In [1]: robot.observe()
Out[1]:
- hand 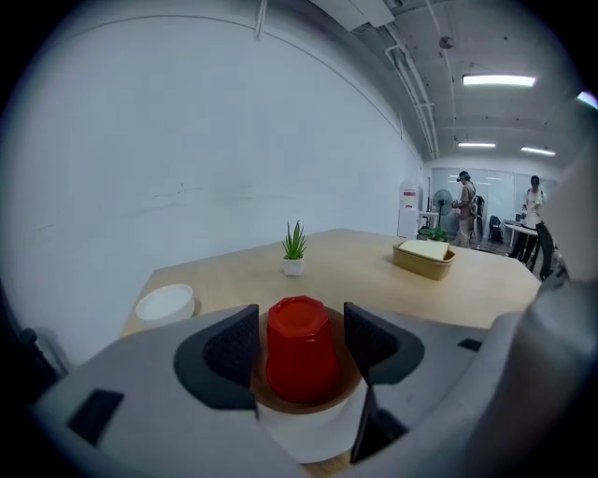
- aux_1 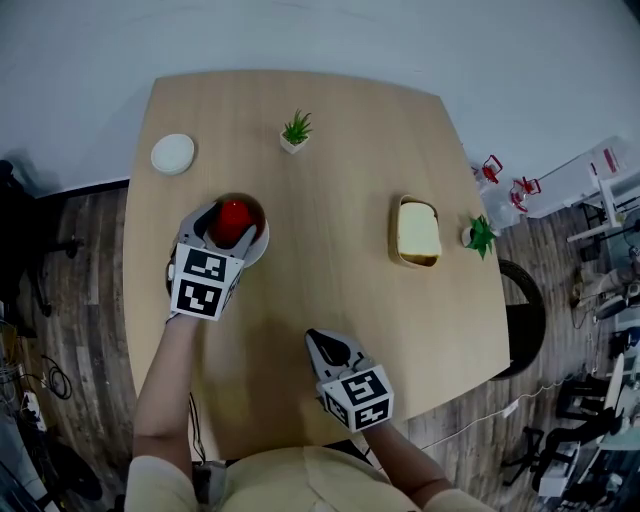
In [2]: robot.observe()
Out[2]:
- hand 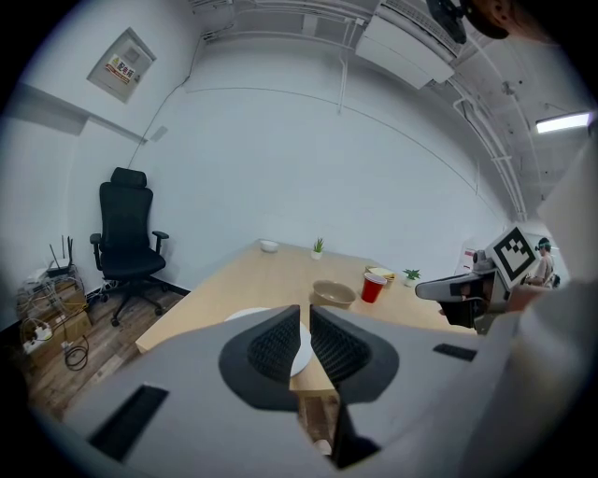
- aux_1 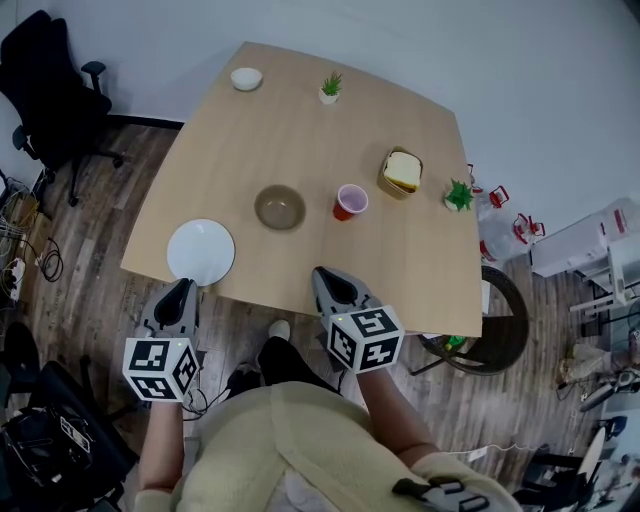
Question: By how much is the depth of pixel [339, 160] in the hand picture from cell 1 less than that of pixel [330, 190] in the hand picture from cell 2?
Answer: 21 centimetres

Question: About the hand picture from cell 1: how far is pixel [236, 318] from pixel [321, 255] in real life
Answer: around 42 centimetres

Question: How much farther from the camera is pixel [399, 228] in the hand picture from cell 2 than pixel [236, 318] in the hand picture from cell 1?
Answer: 120 centimetres

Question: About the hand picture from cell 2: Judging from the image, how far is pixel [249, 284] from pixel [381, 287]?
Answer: around 40 centimetres

